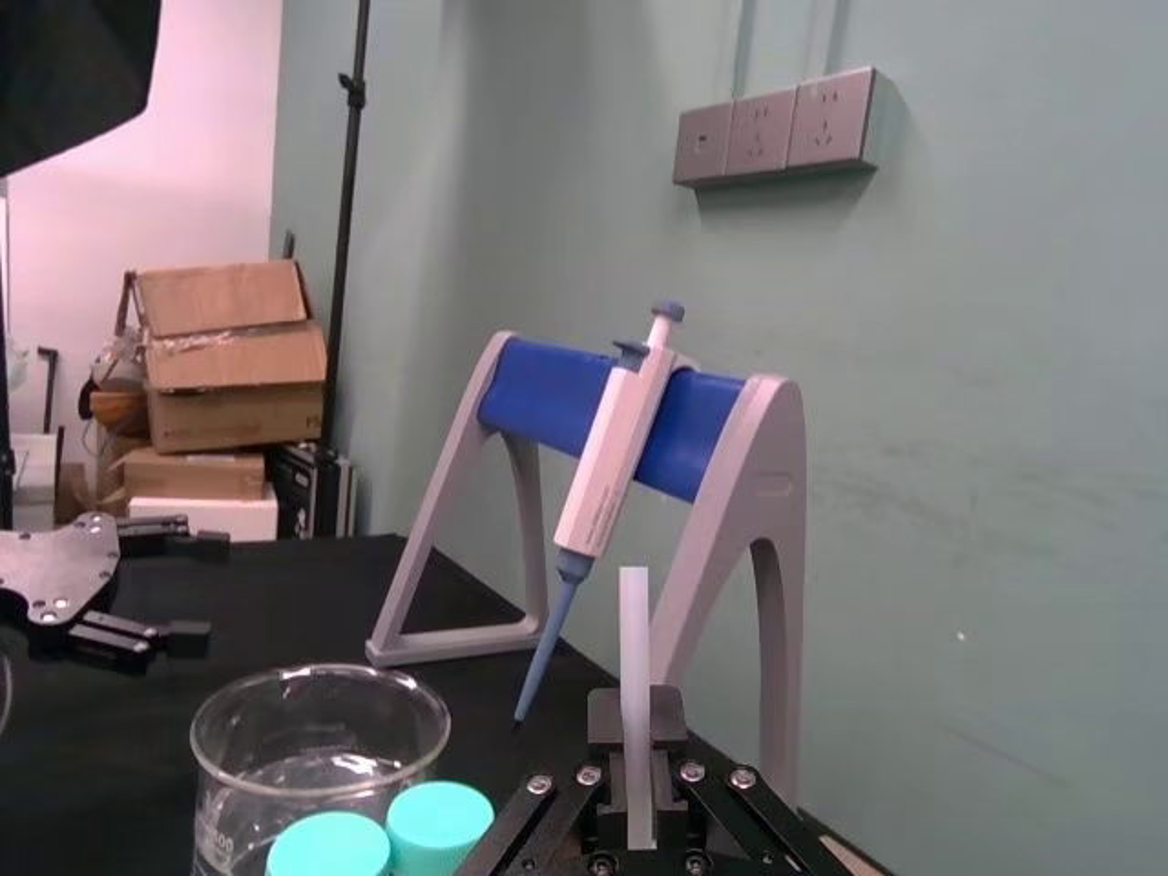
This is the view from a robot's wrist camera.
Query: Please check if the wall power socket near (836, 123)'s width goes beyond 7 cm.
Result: Yes
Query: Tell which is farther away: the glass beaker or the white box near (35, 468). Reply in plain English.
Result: Comparing how far the glass beaker and the white box near (35, 468) are from the camera, the farther is the white box.
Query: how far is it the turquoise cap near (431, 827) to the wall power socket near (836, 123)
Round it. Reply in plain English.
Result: A straight line from the turquoise cap near (431, 827) to the wall power socket near (836, 123) would be 73 cm long.
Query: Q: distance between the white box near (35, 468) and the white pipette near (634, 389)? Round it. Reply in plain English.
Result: The actual distance between the white box near (35, 468) and the white pipette near (634, 389) is close to 128 cm.
